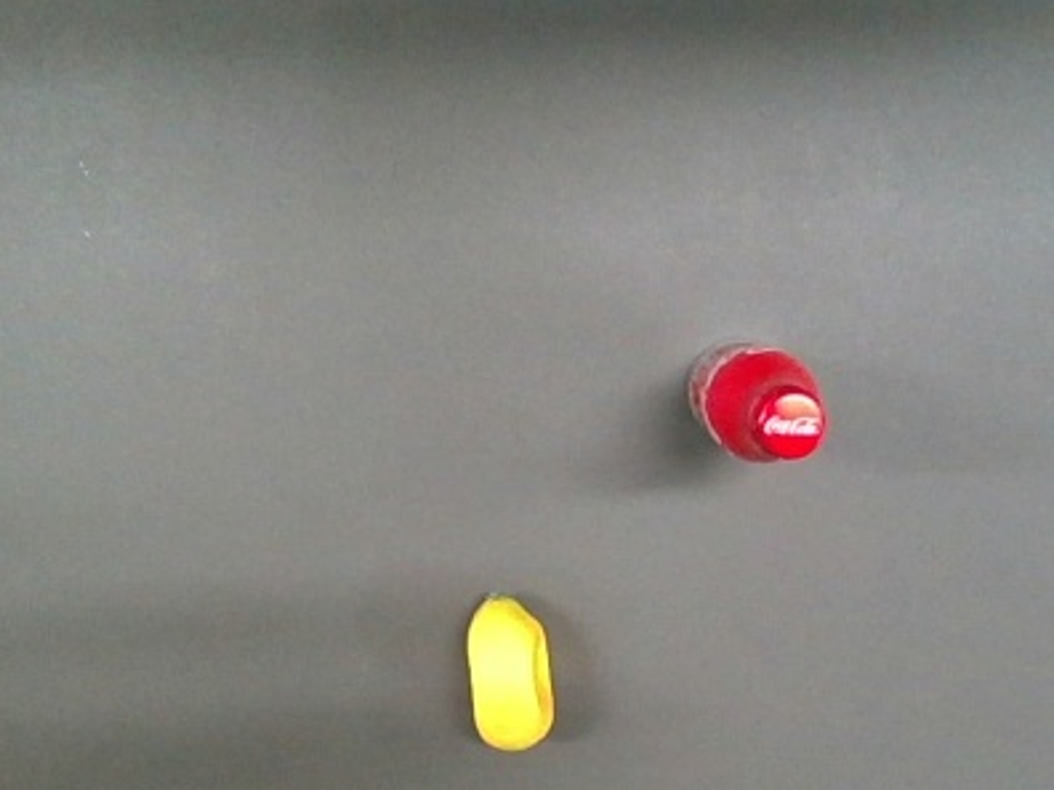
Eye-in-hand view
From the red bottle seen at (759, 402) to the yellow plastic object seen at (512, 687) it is 20.8 cm.
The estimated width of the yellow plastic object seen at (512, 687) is 4.0 cm.
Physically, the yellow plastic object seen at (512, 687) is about 8.2 cm in length.
